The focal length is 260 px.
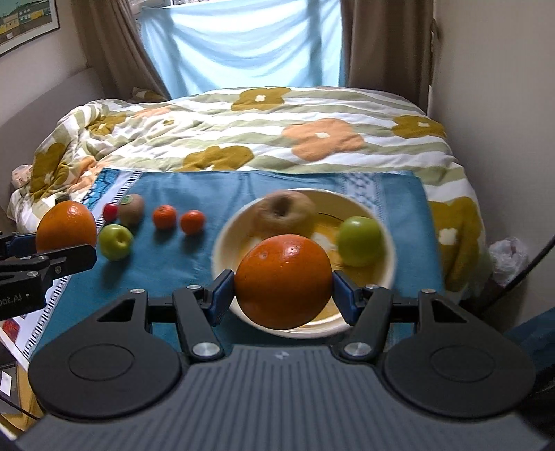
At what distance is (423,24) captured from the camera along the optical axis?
92.1 cm

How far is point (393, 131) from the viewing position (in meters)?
0.882

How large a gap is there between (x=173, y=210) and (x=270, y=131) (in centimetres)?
65.2

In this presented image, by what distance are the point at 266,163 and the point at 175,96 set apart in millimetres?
1291

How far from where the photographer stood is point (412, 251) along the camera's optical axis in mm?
292

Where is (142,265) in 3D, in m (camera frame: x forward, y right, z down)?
(0.321, -0.193, 0.074)

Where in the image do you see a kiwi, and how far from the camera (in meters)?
[132,209], 0.363 meters

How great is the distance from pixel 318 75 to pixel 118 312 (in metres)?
1.675

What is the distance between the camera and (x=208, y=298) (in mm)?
98

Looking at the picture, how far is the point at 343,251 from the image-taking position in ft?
0.901

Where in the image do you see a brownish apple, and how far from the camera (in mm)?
(283, 213), 282 mm

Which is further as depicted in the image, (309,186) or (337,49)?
(337,49)

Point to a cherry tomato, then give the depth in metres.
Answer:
(110,212), 0.383 metres

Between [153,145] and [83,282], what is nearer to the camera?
[83,282]

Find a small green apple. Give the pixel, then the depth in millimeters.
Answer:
[360, 241], 264 millimeters

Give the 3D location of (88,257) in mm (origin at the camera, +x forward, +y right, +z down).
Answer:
(128, -121, 28)

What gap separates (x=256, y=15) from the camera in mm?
1213

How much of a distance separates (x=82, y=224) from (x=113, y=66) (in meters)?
1.919

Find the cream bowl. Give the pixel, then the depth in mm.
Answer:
(222,239), 299 mm

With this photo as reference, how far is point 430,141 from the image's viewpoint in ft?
2.531

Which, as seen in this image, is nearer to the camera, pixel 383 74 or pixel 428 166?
pixel 428 166

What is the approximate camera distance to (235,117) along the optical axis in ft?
3.546
